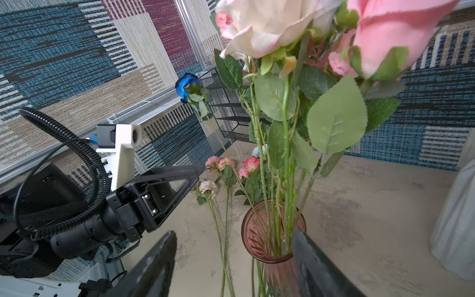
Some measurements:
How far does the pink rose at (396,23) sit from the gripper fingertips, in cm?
Approximately 15.4 centimeters.

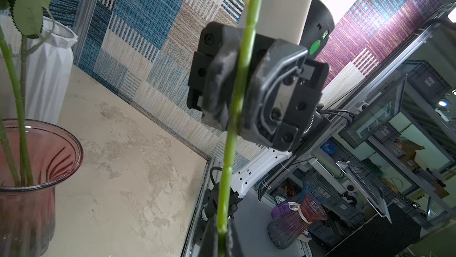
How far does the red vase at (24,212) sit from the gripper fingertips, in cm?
Approximately 26.8 centimeters.

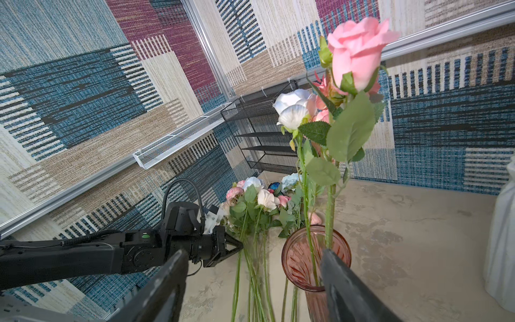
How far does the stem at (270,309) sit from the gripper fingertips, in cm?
Approximately 43.9 centimeters.

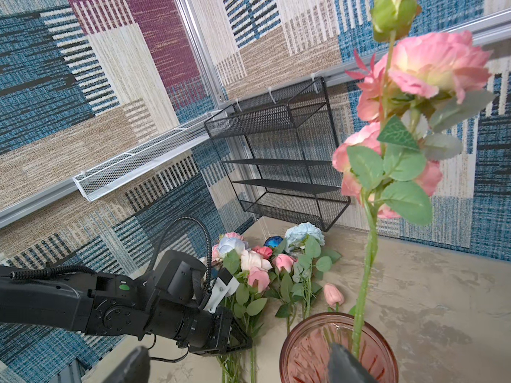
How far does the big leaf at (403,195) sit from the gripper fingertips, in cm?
Approximately 15.1 centimeters.

